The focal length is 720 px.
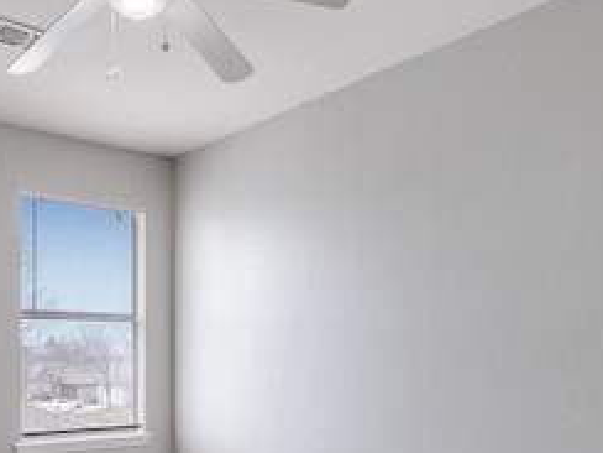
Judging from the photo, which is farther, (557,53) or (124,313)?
(124,313)

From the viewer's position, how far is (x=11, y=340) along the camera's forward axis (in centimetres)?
380

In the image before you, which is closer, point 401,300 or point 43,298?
point 401,300

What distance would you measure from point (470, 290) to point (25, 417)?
2.50m

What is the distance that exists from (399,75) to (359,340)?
1.23 meters

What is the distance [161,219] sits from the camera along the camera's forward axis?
4.67 m

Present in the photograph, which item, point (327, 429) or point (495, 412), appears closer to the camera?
point (495, 412)

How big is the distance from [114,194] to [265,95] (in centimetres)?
123

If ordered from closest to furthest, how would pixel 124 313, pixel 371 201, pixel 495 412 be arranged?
pixel 495 412 → pixel 371 201 → pixel 124 313

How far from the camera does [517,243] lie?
121 inches

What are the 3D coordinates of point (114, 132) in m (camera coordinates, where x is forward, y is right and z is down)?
(4.22, -1.11, -0.54)

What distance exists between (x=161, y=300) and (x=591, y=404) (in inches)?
105

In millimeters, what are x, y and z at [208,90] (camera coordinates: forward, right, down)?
(3684, -483, -656)

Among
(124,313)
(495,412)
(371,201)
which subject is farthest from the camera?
(124,313)

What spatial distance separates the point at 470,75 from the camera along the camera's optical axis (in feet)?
10.9

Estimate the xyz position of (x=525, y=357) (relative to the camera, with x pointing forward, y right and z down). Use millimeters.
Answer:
(2973, 847, 530)

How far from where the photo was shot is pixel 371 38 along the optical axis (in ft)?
10.8

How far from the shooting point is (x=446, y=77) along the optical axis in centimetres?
341

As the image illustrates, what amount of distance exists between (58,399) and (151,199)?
142 centimetres

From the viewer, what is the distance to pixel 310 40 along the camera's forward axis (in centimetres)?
325

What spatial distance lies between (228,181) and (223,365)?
1.10 metres

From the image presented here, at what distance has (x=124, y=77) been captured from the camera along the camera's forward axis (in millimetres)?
3460

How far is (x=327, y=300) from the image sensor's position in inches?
147
